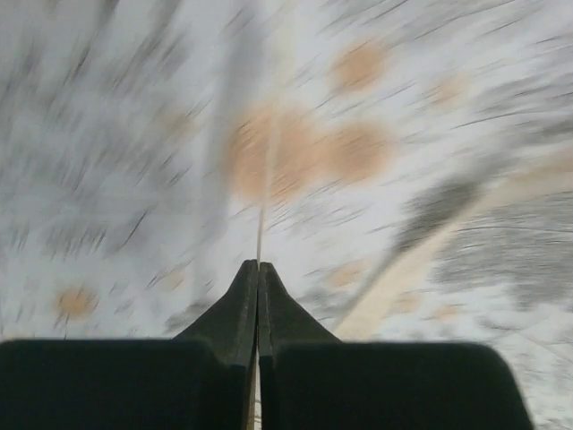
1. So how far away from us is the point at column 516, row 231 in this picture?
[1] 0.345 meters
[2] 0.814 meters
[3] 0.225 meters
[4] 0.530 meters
3
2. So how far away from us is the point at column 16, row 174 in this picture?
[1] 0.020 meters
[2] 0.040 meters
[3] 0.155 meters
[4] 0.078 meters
3
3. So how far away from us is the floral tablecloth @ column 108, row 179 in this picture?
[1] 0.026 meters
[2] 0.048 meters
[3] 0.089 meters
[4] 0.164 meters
4
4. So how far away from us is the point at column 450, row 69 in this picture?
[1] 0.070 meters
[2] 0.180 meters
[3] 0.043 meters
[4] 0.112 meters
2
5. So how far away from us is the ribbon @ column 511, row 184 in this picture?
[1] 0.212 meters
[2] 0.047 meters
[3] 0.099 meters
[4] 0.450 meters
1
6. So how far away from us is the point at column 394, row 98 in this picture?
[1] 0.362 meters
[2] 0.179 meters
2
